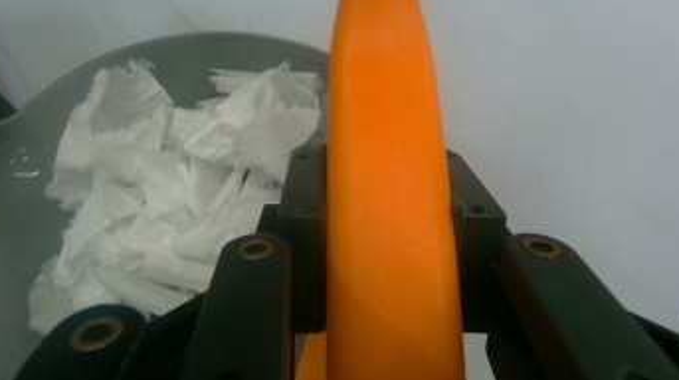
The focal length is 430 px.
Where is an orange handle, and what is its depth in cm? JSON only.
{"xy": [394, 329], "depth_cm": 7.1}
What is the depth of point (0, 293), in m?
0.16
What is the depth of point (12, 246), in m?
0.17
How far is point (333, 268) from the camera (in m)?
0.08
